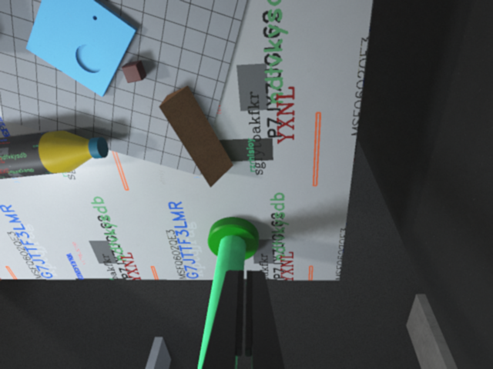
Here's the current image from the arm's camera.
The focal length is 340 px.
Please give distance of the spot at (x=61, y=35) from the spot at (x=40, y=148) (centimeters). 15.2 cm.
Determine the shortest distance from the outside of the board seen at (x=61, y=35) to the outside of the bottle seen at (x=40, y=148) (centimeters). 5.6 cm.
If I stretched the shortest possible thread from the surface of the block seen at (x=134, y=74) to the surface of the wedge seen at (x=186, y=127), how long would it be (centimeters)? 3.5 cm.
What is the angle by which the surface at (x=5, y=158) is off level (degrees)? 24 deg.
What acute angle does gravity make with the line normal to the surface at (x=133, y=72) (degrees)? 1 deg.
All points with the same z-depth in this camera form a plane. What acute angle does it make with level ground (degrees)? 35 deg.
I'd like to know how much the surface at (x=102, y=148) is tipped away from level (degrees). 90 deg.
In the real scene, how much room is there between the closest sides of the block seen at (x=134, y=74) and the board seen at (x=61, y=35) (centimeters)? 0.6 cm.
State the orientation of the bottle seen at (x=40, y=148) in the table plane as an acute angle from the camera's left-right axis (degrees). 9 deg.
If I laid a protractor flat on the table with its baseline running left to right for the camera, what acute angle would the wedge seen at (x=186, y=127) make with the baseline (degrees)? 65 deg.
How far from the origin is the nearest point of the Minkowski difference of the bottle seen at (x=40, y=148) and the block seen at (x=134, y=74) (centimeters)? 9.3 cm.
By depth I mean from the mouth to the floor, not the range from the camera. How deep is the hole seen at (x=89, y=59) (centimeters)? 0.4 cm.
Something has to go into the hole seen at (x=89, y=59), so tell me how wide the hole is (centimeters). 3.6 cm.
